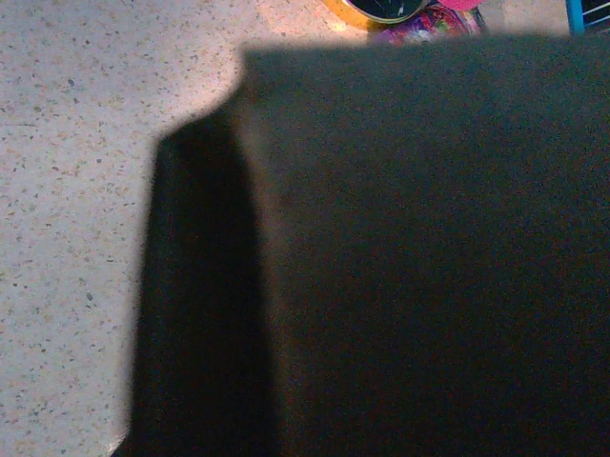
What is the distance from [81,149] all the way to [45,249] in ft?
0.23

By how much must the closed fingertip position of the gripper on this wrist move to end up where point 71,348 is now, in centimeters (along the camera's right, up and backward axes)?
(-15.6, -4.6, -15.0)

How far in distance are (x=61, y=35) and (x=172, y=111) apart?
0.08 m

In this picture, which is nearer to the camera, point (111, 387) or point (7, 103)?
point (7, 103)

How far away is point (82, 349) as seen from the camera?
0.25 meters

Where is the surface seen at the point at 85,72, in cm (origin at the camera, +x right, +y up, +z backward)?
(-14.5, 10.3, -24.3)

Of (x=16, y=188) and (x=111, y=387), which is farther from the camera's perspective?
(x=111, y=387)

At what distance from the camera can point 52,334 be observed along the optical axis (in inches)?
9.37

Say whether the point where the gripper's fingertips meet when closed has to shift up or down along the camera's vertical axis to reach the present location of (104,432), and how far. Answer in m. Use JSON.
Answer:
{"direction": "down", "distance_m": 0.108}

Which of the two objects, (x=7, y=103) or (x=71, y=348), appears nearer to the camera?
(x=7, y=103)

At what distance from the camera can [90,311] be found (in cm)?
24.8

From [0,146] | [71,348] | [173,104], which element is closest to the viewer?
[0,146]

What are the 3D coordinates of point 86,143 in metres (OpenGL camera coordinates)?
(-0.145, 0.056, -0.244)

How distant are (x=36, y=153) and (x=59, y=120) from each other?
0.03 metres

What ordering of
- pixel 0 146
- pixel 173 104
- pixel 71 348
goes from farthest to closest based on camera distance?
pixel 173 104, pixel 71 348, pixel 0 146

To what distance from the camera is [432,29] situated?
36.4cm

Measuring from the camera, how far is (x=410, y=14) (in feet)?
1.19

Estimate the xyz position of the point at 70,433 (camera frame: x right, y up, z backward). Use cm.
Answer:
(-15.6, -13.7, -24.4)

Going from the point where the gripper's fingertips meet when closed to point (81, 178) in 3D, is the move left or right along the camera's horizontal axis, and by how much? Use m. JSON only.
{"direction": "left", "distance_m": 0.149}

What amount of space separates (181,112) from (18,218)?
12.6cm

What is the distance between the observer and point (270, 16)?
309mm

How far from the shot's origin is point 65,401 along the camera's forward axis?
24.2cm

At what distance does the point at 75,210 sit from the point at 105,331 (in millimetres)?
85

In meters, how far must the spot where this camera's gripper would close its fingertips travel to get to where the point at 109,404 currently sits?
0.23

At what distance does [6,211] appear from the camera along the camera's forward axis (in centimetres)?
22.4

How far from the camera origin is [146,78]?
0.26 metres

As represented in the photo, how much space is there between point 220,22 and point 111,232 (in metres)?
0.18
